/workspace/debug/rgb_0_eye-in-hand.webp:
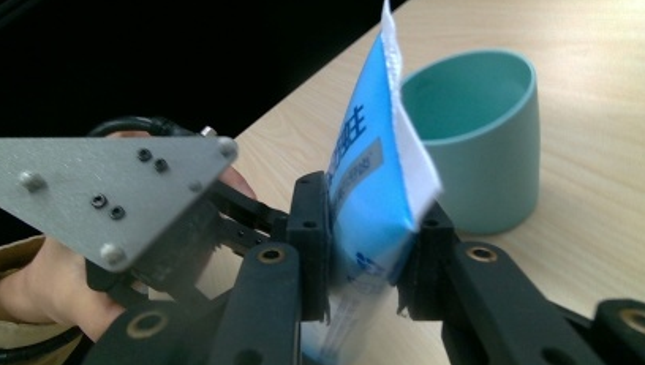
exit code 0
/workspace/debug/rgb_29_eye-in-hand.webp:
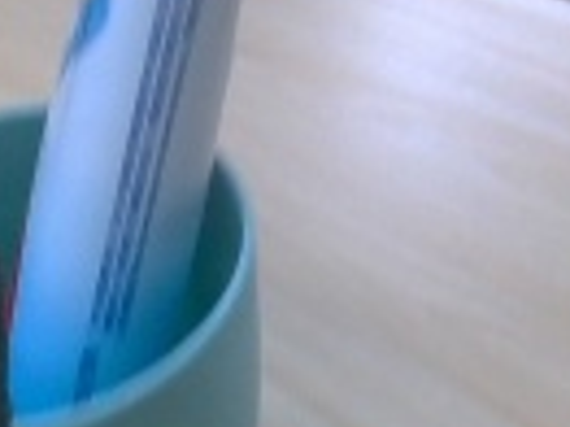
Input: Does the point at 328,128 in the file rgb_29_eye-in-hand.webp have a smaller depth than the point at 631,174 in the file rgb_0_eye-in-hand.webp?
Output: No.
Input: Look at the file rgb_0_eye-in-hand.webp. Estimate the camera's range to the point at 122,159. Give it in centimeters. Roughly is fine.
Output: 13
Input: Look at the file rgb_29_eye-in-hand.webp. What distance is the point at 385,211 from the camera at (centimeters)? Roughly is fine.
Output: 32
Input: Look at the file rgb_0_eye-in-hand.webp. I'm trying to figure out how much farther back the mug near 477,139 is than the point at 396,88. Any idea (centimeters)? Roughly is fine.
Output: 10
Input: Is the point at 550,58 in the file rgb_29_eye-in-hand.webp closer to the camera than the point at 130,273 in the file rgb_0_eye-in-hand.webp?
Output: No.
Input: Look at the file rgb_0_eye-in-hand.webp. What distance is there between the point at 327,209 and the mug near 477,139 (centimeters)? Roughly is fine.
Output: 12
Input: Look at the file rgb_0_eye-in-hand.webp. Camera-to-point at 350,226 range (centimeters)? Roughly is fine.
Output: 8
